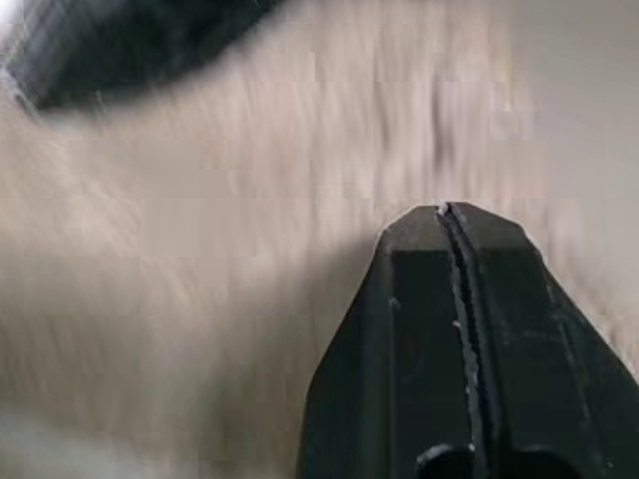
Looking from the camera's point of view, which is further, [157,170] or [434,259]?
[157,170]

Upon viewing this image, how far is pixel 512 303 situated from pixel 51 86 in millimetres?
73

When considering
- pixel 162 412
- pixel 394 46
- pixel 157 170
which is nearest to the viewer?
pixel 162 412

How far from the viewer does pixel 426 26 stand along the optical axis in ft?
0.50

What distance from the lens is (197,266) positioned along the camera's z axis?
0.328 ft

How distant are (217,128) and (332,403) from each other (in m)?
0.07

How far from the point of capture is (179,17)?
11.1cm

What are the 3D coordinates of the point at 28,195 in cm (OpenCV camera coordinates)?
(-4.1, -0.6, 10.5)

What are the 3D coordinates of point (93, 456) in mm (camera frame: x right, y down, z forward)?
(-25, 24, 84)

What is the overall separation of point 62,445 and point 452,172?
7.3cm

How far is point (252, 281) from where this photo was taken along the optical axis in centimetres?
9.9

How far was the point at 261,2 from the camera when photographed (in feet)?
0.39

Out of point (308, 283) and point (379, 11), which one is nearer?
point (308, 283)

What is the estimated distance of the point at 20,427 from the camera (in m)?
0.09

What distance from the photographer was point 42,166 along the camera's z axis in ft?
0.36

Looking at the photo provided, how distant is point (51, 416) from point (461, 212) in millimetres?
54

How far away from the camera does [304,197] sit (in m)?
0.11

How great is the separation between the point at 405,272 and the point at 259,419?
0.03m

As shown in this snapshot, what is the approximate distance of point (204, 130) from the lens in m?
0.12

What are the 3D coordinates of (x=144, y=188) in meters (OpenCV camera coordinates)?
(-0.026, -0.008, 0.109)

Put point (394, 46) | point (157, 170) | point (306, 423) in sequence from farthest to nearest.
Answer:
point (394, 46) → point (157, 170) → point (306, 423)

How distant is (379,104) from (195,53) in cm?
3.6
